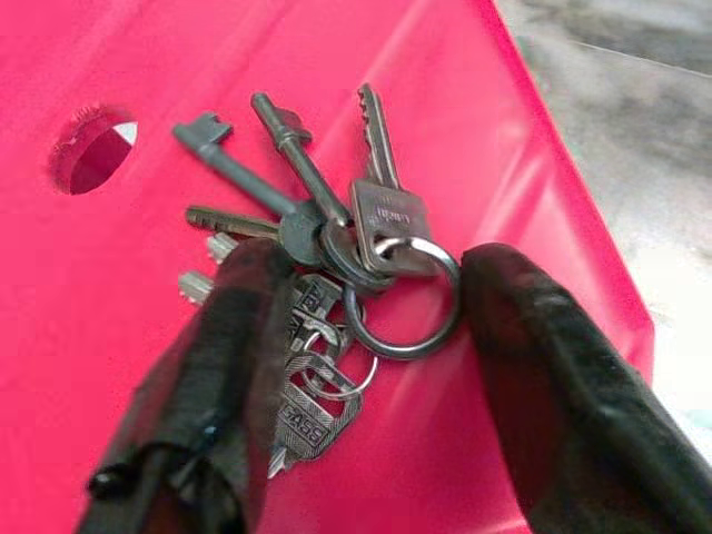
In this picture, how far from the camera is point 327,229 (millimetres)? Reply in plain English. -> The camera sees point 327,229 at a depth of 98 millimetres.
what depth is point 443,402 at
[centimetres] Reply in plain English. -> The depth of point 443,402 is 9.1 centimetres.
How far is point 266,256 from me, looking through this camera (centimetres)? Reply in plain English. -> Along the camera's viewing axis, point 266,256 is 8.9 centimetres out.
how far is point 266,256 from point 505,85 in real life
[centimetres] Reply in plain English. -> Going straight from point 505,85 to point 266,256 covers 7.2 centimetres.
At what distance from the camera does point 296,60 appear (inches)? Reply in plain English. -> Point 296,60 lies at roughly 5.1 inches from the camera.
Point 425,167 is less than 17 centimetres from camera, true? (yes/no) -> yes
